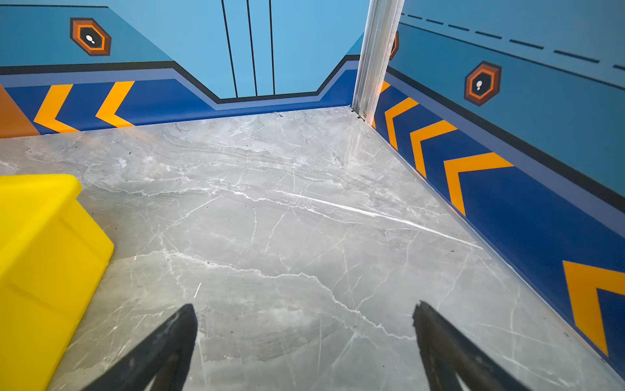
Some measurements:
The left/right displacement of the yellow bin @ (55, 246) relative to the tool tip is 16.2 cm to the left.
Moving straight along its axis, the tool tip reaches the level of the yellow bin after 5.2 cm.
